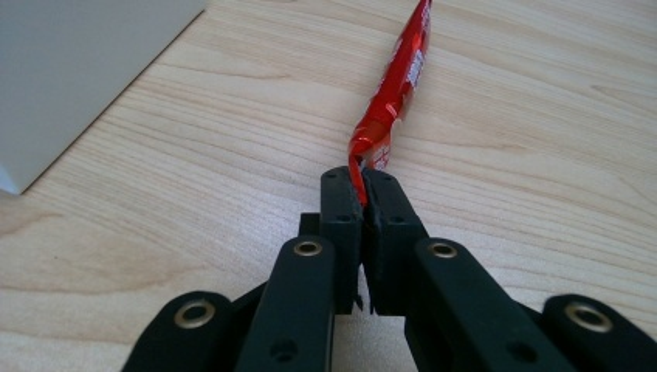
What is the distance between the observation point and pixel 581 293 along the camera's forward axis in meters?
0.121

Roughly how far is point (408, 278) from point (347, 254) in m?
0.015

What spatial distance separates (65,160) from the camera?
12.4 centimetres

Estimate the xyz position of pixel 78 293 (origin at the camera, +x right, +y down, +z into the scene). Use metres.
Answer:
(-0.076, 0.033, 0.102)

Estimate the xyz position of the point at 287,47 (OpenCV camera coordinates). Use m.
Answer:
(-0.021, -0.070, 0.171)

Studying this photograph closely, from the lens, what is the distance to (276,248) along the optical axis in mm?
116

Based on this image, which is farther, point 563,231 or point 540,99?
point 540,99

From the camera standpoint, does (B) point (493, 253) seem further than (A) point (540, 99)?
No

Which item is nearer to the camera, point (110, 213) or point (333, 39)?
point (110, 213)

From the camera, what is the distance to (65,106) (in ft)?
0.389

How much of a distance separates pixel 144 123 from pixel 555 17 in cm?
25.0

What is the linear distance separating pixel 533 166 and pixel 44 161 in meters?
0.194

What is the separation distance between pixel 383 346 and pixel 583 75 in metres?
0.189

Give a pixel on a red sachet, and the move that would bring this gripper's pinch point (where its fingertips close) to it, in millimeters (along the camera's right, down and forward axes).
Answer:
(397, 84), offset (17, -44, 14)

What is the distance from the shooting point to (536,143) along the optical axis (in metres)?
0.157

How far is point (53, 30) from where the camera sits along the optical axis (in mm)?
106

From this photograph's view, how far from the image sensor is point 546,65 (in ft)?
0.619

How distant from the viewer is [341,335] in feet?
0.342
